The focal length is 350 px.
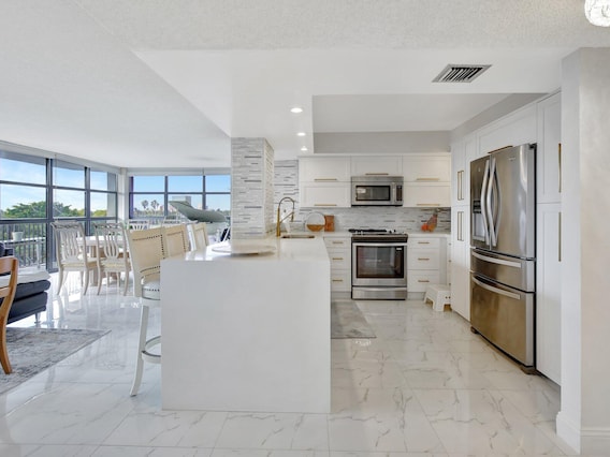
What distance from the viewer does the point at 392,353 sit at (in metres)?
3.04

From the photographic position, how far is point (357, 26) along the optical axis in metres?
1.61

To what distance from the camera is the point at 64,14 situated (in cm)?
198

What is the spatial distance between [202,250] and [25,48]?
1.81 m

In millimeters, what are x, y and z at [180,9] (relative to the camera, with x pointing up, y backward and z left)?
(930, -1490, 526)

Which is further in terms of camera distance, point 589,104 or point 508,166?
point 508,166

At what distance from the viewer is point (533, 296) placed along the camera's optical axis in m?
2.70

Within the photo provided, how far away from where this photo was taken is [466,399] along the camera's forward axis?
229cm

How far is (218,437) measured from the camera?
1.87m

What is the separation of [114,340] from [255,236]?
1.68m

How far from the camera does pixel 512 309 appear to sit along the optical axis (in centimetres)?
285

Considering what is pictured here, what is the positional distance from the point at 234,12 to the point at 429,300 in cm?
427

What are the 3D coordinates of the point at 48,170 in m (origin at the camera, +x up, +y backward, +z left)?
(1.11, -6.61, 4.83)

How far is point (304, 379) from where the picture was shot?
210 cm

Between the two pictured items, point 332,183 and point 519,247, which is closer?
point 519,247

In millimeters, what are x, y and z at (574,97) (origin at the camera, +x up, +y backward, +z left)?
(679, -1842, -1388)

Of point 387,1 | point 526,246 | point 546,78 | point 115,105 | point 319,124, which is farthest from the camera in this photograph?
point 319,124

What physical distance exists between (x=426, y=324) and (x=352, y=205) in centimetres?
202

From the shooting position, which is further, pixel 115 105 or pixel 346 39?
pixel 115 105

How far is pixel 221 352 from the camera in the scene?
2.11 metres

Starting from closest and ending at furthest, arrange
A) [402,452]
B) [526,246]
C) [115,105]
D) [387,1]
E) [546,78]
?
[387,1]
[402,452]
[546,78]
[526,246]
[115,105]

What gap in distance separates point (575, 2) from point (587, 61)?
481 millimetres

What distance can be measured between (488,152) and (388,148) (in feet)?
6.05
